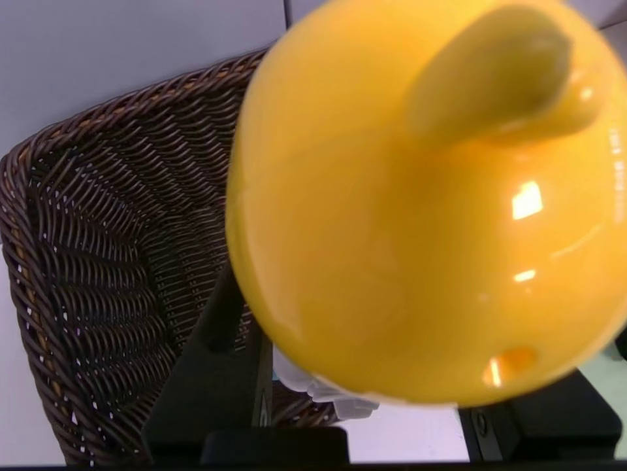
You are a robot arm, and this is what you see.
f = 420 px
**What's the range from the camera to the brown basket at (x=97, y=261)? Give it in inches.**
10.3 in

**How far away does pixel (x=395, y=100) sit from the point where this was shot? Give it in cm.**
6.3 cm

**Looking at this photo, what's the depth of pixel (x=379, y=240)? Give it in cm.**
6.4 cm

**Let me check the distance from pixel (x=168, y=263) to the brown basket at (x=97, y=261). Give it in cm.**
5.3 cm

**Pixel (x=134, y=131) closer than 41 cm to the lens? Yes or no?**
Yes

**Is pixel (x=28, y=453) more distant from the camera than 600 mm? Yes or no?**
No

